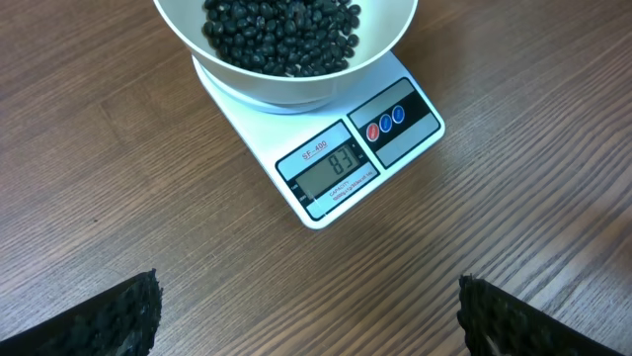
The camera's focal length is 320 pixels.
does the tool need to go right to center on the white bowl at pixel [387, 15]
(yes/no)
yes
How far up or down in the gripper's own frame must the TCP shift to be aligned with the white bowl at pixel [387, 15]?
Shift 7.7 centimetres up.
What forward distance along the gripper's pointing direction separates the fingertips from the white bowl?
18.6 centimetres more.
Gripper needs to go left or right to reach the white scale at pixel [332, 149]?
My answer: right.
